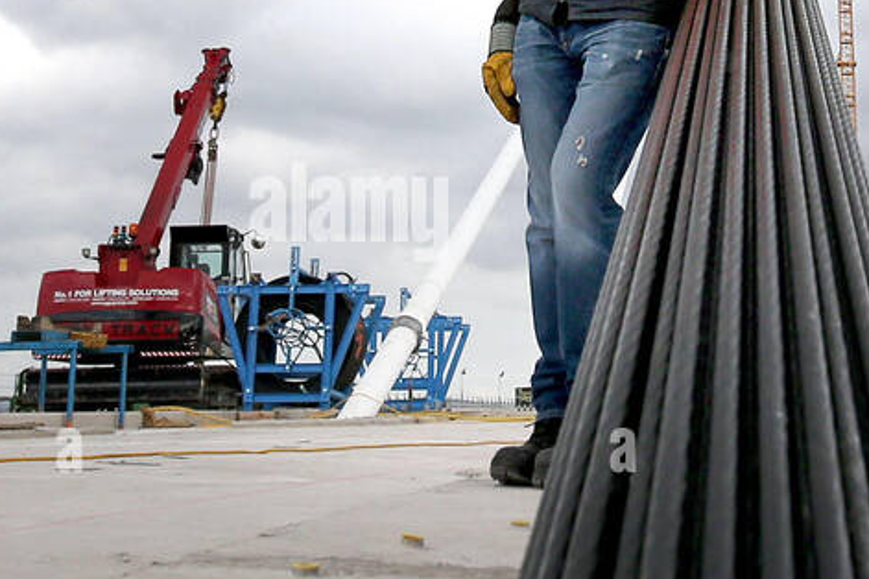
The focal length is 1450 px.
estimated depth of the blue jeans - 3.09 metres.
